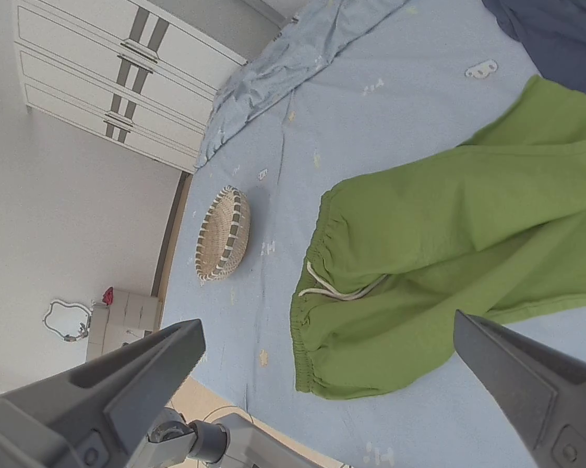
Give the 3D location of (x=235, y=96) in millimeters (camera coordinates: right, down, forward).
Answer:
(-244, -549, 999)

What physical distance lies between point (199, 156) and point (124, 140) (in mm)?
1253

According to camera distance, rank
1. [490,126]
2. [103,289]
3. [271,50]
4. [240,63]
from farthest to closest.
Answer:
[103,289] → [240,63] → [271,50] → [490,126]

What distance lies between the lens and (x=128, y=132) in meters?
1.966

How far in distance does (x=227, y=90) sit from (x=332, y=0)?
2.516 ft

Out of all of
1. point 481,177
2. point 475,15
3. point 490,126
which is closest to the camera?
point 481,177

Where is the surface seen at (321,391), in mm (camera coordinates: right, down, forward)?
(38, 241, 389)

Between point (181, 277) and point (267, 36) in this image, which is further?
point (267, 36)

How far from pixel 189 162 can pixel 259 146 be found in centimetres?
181.3

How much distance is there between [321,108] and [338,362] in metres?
0.556

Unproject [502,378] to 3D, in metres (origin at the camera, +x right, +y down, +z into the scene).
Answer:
(0.060, 0.046, 0.063)

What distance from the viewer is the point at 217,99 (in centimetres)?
133.1

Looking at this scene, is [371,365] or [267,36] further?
[267,36]

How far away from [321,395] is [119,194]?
143.62 inches

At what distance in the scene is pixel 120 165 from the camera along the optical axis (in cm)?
318.3

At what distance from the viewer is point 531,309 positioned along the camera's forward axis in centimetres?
21.5

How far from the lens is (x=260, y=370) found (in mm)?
550

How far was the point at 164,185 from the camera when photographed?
3550 mm

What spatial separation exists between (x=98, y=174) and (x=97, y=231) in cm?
71.2

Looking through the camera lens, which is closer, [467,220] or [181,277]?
[467,220]

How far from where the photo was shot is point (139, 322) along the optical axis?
2.866 metres

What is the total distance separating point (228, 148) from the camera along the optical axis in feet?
3.628

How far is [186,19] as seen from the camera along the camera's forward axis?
1055 mm
